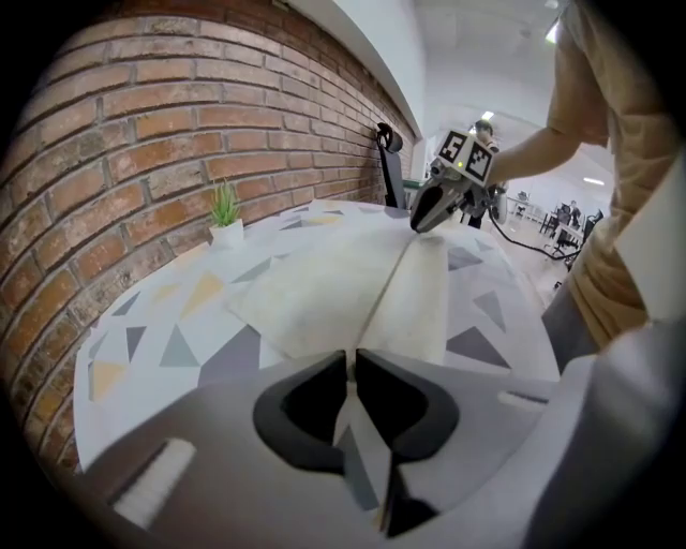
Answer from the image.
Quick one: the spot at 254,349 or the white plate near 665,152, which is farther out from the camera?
Not in the image

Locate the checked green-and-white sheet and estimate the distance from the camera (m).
Not in this picture

What's the range from the camera to the cloth near 321,284, in m?
0.197

